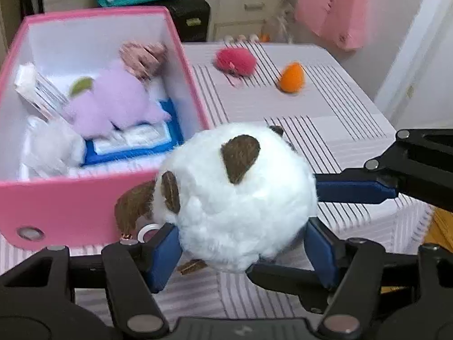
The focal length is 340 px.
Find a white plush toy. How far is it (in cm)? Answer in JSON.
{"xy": [238, 196], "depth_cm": 14.3}
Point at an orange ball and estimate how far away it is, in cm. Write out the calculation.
Pixel: (291, 82)
Opposite edges: (291, 63), (291, 93)
Apparent size = 93 - 63 = 30 px
Real size ≈ 4.7 cm
Distance = focal length × real size / apparent size = 340 × 4.7 / 30 = 53.3 cm
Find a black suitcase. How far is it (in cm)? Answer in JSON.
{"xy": [188, 9], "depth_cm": 99.9}
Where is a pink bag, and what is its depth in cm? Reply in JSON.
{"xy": [331, 7], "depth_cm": 110.5}
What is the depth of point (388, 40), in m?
0.989
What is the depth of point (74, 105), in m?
0.343
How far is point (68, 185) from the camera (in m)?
0.218
